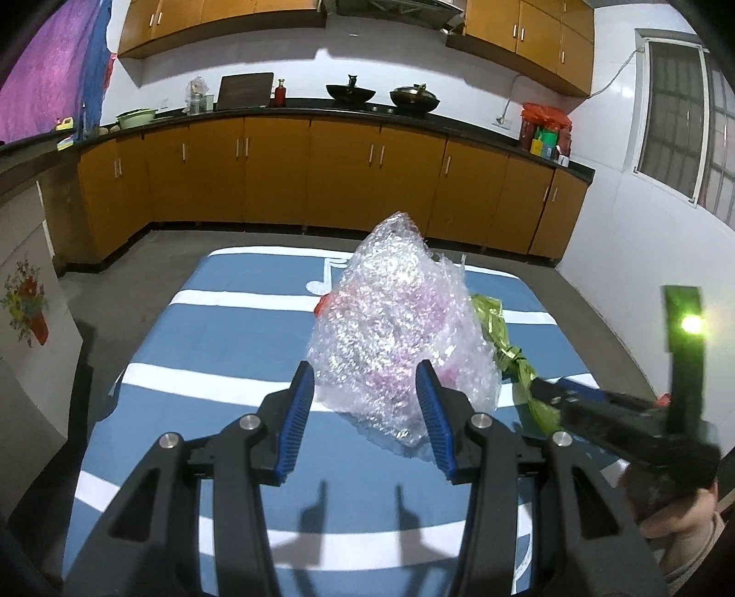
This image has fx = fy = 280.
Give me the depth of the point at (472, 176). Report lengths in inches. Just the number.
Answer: 57.9
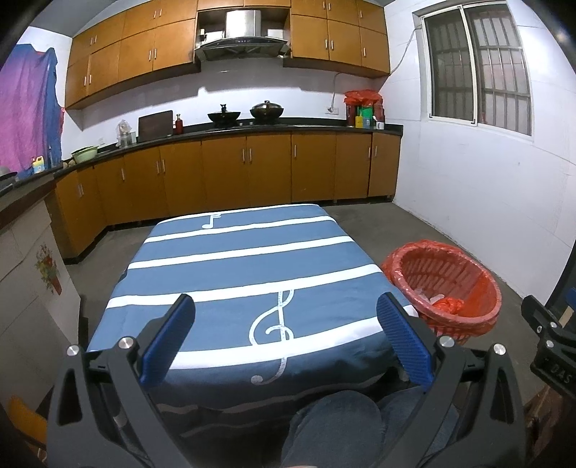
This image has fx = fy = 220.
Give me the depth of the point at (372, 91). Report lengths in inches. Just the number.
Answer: 79.9
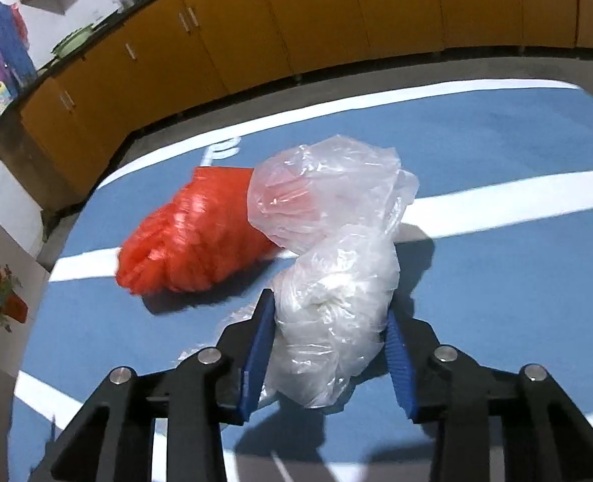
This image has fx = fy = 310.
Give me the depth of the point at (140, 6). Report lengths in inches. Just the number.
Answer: 41.4
